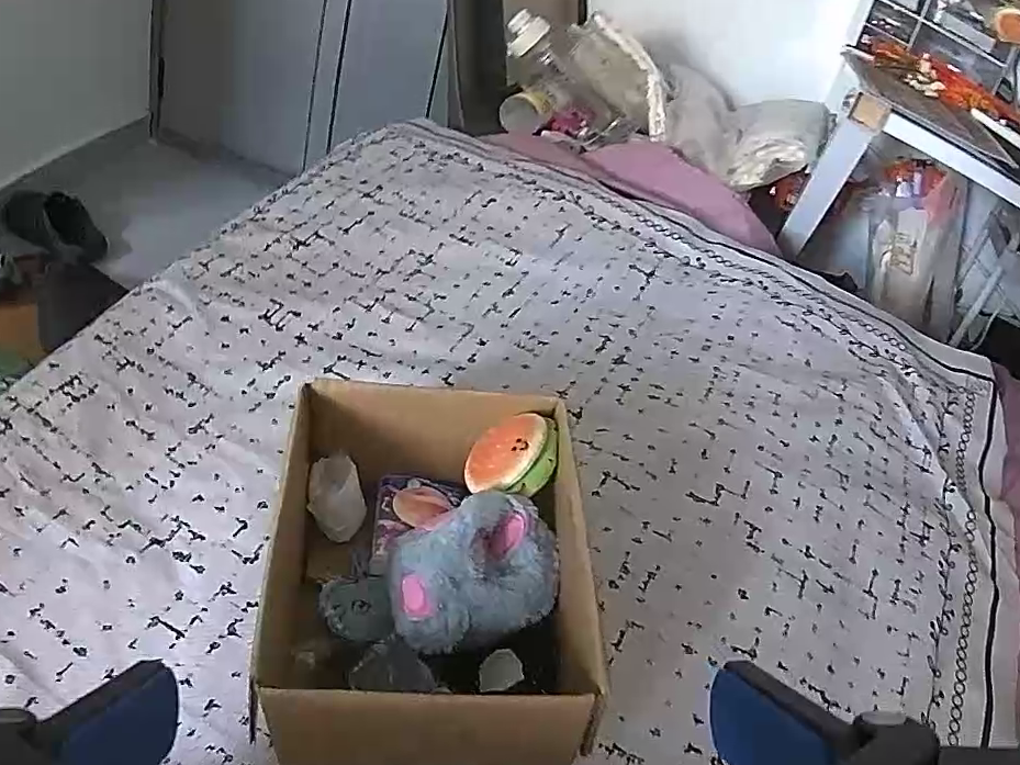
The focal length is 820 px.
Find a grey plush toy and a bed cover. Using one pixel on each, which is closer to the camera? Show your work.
Grey plush toy: pixel (470, 581), depth ~ 39.2 cm
Bed cover: pixel (787, 461), depth ~ 58.9 cm
Comparison: 39.2 < 58.9
Closer: grey plush toy
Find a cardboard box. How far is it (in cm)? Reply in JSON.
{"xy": [391, 427], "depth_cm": 46.7}
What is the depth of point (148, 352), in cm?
56.4
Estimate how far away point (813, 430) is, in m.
0.62
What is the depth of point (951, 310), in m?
1.04
